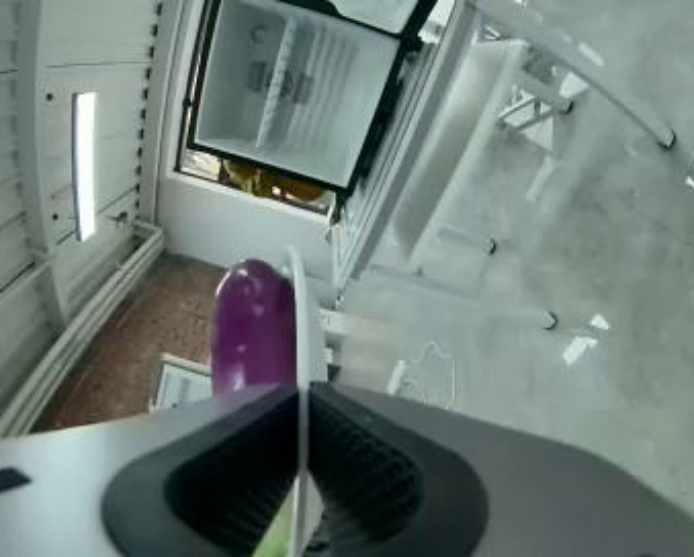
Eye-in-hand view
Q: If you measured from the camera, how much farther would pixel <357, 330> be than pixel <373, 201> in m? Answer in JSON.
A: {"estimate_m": 2.15}
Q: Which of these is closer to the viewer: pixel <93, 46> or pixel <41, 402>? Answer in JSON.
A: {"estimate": "pixel <93, 46>"}
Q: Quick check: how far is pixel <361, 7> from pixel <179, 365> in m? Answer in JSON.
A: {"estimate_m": 2.09}
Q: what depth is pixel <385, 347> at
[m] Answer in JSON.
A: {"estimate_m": 2.23}
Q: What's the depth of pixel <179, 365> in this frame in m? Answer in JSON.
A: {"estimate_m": 1.84}
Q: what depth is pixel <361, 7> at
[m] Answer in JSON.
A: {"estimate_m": 0.47}
